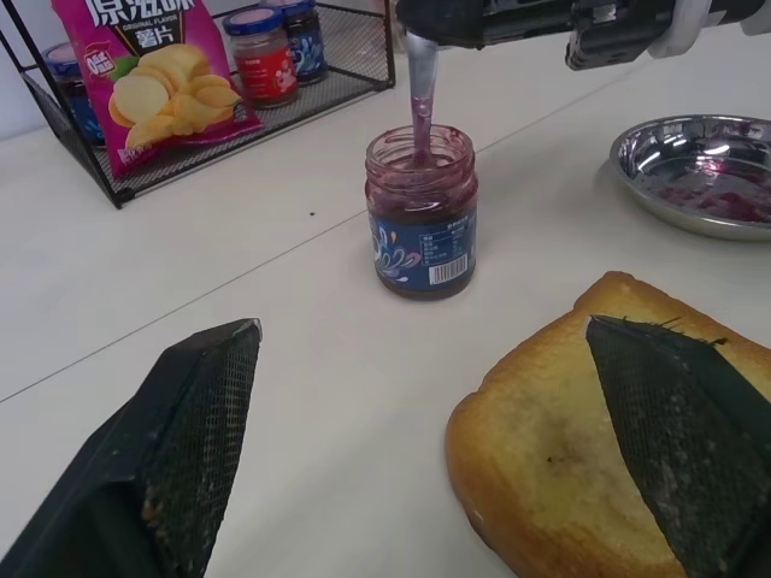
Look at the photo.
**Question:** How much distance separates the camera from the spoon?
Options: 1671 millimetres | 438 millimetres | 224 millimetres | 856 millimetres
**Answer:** 224 millimetres

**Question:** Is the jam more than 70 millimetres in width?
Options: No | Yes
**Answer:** No

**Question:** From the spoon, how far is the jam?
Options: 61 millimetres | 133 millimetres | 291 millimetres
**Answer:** 61 millimetres

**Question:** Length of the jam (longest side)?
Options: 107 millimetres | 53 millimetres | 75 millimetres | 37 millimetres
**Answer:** 75 millimetres

